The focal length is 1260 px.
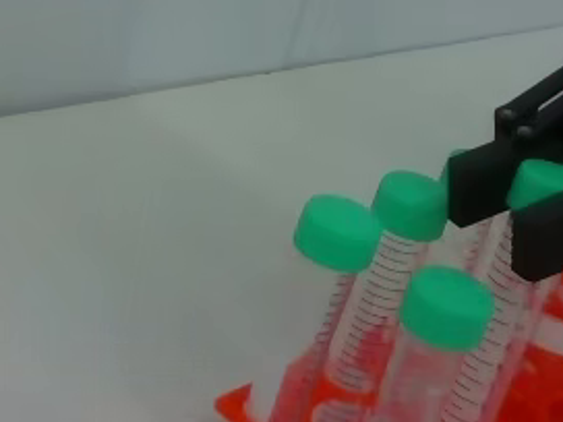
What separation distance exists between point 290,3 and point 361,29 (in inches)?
3.02

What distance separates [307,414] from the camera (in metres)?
0.36

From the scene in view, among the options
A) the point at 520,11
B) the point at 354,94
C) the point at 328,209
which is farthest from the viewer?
the point at 520,11

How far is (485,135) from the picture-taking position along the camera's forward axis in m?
0.73

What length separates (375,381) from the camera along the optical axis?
37.7 centimetres

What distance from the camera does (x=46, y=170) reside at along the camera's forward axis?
0.55m

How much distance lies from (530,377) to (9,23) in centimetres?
29.0

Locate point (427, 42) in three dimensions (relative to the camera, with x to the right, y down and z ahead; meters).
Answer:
(0.096, -0.112, 0.837)

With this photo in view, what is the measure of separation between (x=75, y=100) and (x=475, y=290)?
0.36m

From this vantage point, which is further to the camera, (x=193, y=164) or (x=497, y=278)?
(x=193, y=164)

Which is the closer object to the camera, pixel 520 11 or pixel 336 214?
pixel 336 214

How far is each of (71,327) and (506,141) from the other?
0.18m

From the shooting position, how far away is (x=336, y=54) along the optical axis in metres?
0.77

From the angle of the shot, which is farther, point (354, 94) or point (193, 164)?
point (354, 94)

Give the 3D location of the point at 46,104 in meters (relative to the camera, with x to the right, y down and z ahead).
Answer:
(-0.115, -0.052, 0.609)

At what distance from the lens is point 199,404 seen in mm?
436

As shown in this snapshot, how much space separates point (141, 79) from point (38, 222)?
0.16 meters

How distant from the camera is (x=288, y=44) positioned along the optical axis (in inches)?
28.67

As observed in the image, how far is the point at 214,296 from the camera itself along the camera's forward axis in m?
0.50

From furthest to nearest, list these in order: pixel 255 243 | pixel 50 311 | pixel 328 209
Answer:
pixel 255 243 > pixel 50 311 > pixel 328 209

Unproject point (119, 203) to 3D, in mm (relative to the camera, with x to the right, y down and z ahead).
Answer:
(-70, -3, 539)

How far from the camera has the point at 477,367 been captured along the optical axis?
0.35 m

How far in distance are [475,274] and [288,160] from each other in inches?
9.85
